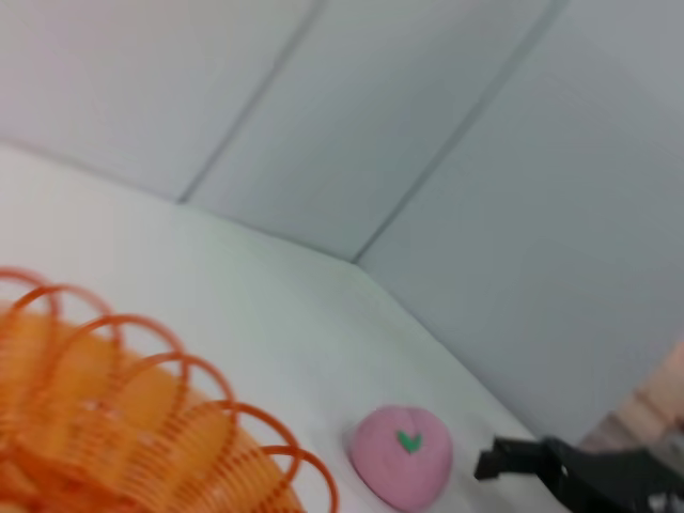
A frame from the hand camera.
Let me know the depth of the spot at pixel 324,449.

Approx. 0.37 metres

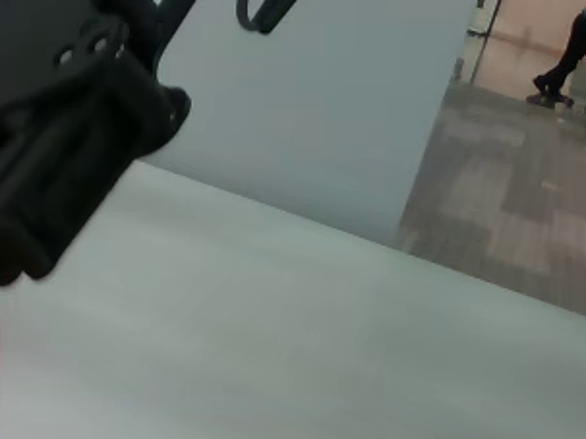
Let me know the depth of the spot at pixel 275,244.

Approx. 0.69 metres

